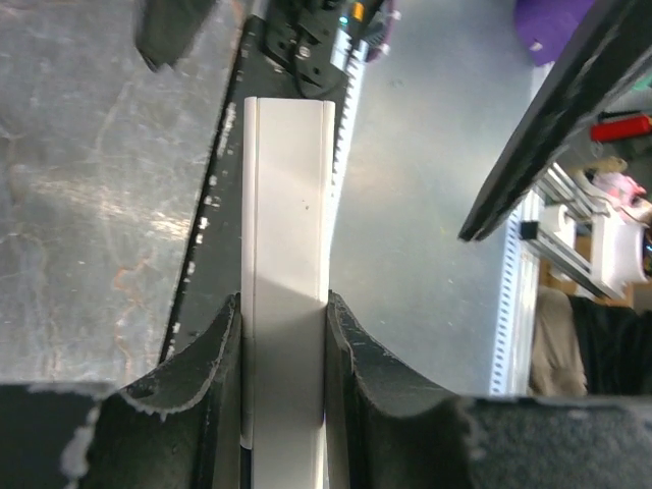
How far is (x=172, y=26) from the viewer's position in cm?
10.7

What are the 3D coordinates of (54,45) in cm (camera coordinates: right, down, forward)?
(-15.7, -11.5, 24.0)

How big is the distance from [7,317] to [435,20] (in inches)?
20.75

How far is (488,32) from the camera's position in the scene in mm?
627

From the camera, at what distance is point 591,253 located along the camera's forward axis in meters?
0.855

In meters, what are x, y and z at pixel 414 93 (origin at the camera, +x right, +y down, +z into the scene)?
(0.096, -0.167, 0.493)

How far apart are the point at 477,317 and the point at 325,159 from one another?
51.4 cm

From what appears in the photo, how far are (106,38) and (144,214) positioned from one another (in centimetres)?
11.1

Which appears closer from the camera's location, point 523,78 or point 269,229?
point 269,229

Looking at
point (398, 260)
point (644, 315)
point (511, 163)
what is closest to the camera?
point (511, 163)

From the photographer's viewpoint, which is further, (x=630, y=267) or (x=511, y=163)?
(x=630, y=267)

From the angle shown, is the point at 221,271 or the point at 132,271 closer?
the point at 132,271

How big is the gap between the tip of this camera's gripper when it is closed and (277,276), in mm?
30

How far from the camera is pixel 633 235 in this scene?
0.830 meters

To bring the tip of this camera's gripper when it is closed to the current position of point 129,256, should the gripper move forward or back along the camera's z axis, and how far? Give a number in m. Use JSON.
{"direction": "forward", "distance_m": 0.120}

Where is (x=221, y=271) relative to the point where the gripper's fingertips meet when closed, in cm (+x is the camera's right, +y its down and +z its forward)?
(-6.2, 0.0, 16.6)

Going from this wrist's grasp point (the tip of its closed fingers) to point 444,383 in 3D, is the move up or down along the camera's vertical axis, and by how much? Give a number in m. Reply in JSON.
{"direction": "down", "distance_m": 0.142}

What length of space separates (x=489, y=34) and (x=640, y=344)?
0.668 m

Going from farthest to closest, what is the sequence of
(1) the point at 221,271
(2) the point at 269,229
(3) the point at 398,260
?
(3) the point at 398,260 → (1) the point at 221,271 → (2) the point at 269,229

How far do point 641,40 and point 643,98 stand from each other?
15.391ft

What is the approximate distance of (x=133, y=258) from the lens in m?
0.270

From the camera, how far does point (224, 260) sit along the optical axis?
31.7cm

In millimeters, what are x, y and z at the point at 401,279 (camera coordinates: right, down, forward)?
(78, 37, 468)

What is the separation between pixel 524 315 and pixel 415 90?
0.389 metres

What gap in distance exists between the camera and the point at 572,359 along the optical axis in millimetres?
912

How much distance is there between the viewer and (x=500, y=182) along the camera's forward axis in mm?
90

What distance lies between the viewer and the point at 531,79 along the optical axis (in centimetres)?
73.1
